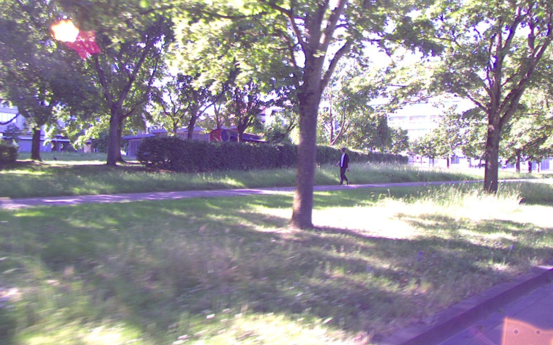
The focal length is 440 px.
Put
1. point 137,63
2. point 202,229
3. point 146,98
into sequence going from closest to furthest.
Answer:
point 202,229
point 137,63
point 146,98

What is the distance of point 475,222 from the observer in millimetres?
9489

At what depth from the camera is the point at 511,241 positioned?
762cm

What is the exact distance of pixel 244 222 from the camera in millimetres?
8849

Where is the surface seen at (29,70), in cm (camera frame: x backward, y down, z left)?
(-1636, -377, 952)

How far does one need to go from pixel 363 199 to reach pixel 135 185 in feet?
24.3

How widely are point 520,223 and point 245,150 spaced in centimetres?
2111

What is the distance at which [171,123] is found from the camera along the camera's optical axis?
39.8 m

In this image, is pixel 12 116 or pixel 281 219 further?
pixel 12 116

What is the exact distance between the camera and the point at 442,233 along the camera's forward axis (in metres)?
8.05

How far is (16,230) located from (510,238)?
25.8ft

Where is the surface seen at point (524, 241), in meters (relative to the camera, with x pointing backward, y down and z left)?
(-7.57, 1.07, -4.01)

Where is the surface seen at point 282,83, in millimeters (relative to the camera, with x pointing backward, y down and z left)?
(-8198, -1588, -101)

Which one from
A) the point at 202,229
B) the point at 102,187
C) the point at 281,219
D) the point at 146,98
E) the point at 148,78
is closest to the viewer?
the point at 202,229

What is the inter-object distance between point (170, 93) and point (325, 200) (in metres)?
25.8

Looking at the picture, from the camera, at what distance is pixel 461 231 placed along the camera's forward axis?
27.2 feet

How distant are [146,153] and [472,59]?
15570 mm

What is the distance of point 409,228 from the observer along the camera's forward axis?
848 cm

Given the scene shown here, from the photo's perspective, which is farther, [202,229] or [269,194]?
[269,194]

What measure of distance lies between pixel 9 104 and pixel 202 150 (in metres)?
11.7

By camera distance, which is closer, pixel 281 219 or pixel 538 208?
pixel 281 219

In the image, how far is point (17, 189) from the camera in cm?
1187

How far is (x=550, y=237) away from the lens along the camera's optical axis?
25.9 feet
